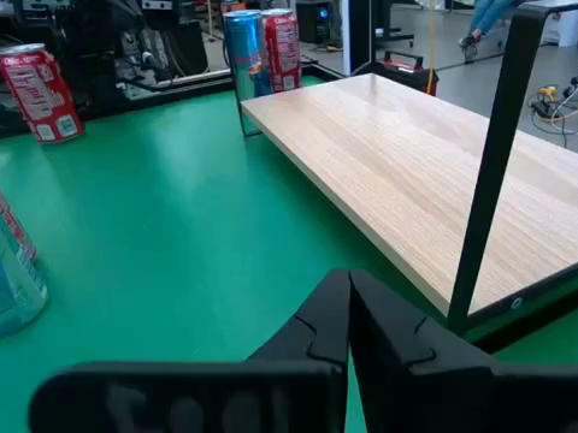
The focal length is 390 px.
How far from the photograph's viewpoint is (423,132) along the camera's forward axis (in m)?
0.372

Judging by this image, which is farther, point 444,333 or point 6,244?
point 6,244

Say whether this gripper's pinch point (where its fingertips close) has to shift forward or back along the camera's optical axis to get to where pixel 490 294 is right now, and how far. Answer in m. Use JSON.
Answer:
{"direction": "forward", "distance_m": 0.088}

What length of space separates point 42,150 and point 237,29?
34.0cm

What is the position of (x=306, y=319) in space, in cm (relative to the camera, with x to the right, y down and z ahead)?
(0.3, 1.9, 7.3)

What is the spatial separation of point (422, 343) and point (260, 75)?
0.626 metres

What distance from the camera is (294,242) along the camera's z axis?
0.344m

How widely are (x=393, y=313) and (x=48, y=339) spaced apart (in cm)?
28.1

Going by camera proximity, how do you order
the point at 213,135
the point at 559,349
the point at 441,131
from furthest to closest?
the point at 213,135, the point at 441,131, the point at 559,349

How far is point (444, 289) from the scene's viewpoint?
19.9 centimetres

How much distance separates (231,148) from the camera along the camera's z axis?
1.751ft

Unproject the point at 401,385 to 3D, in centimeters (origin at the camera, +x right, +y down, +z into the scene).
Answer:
(1.8, 2.7, 6.0)

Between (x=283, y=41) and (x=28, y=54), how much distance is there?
1.197 ft

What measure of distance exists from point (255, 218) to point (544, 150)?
26.7 centimetres

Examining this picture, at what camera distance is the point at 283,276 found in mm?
307

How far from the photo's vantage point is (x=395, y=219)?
25.6 centimetres

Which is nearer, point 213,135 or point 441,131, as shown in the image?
point 441,131

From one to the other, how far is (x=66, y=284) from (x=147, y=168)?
8.42 inches

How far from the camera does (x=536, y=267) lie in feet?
0.683

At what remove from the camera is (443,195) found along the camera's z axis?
10.90 inches

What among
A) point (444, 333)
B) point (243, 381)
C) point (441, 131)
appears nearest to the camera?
point (243, 381)

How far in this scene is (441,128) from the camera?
1.245ft

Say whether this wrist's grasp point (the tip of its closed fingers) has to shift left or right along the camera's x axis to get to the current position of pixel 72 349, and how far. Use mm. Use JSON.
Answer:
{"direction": "left", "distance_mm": 161}

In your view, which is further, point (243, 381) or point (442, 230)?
point (442, 230)

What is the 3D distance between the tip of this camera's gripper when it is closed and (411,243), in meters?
0.138

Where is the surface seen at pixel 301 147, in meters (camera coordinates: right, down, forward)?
(0.012, -0.065, 0.364)

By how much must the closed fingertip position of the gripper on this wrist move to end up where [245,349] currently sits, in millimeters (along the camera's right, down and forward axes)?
(-45, 66, 142)
